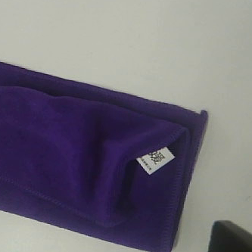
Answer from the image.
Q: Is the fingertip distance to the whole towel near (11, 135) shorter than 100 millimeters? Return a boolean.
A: False
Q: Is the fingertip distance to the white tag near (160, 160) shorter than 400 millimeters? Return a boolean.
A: True
